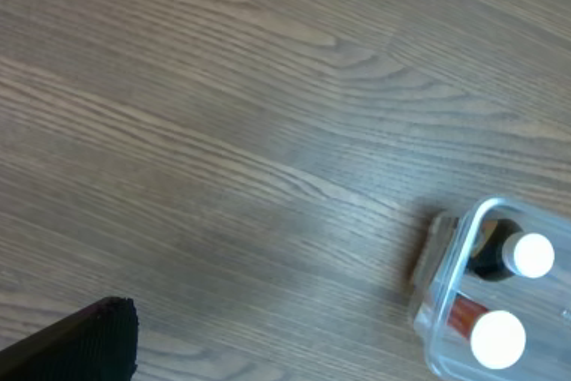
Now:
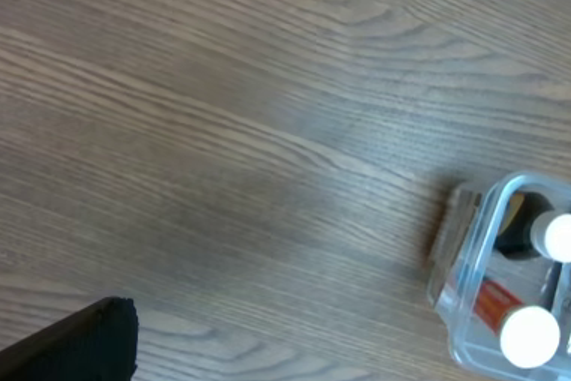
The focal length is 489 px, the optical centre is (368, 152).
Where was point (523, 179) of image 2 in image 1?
[495, 201]
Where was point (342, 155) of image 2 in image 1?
[331, 185]
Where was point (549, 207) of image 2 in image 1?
[519, 230]
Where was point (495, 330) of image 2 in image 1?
[466, 335]
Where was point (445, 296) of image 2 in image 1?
[422, 313]
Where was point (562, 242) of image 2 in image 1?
[529, 256]
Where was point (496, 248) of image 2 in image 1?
[471, 267]
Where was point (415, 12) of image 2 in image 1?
[398, 58]
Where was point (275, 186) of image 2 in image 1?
[268, 213]
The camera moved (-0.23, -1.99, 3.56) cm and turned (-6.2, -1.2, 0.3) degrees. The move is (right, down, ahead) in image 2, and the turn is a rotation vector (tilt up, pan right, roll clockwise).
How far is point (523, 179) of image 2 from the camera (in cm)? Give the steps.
In image 1: (495, 201)
Lens distortion: small
Corrected for the turn = (495, 201) rotated by (6.2, 1.2, -0.3) degrees = (505, 147)
Shift in y = 147 − 179 = -32 px
Pixels from centre = 147 − 152 = -5 px
Depth = (focal length × move down − pixels from centre × move ahead) ÷ shift = (489 × (-1.99) − (-5) × 3.56) ÷ (-32) = (-973.11 − (-17.8)) ÷ (-32) = -955.31 ÷ (-32) = 29.9 cm
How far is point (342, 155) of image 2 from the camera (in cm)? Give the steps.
In image 1: (331, 185)
Lens distortion: small
Corrected for the turn = (331, 185) rotated by (6.2, 1.2, -0.3) degrees = (341, 132)
Shift in y = 132 − 155 = -23 px
Pixels from centre = 132 − 152 = -20 px
Depth = (focal length × move down − pixels from centre × move ahead) ÷ shift = (489 × (-1.99) − (-20) × 3.56) ÷ (-23) = (-973.11 − (-71.2)) ÷ (-23) = -901.91 ÷ (-23) = 39.2 cm
